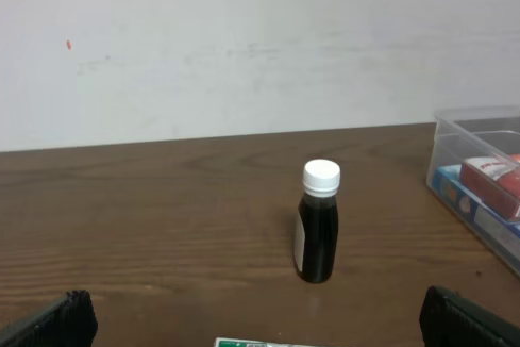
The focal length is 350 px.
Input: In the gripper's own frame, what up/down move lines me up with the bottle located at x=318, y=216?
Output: Down by 8.0 centimeters.
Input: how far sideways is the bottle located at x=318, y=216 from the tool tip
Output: Right by 5.8 centimeters.
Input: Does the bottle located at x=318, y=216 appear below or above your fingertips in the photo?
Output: Above.
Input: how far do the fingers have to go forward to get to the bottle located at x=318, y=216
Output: 17.8 centimeters.
